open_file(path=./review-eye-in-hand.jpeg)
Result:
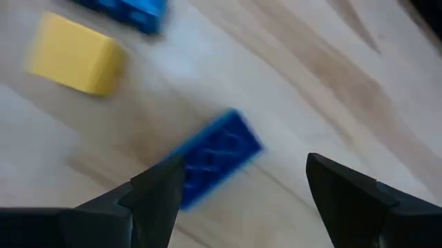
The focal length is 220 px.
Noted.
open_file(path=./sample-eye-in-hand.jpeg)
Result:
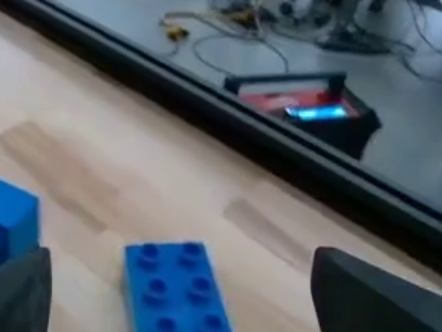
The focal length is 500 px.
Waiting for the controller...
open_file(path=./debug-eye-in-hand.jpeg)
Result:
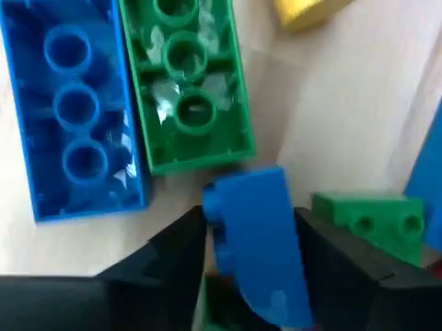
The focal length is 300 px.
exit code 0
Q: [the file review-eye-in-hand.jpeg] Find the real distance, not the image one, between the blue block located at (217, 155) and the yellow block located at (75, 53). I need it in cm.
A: 8.9 centimeters
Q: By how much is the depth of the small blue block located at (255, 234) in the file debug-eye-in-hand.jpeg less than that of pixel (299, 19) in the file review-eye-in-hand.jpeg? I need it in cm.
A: 7.9 centimeters
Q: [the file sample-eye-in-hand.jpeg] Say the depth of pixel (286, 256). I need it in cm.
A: 23.2 centimeters
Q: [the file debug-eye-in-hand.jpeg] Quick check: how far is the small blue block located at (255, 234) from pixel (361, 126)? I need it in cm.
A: 6.7 centimeters
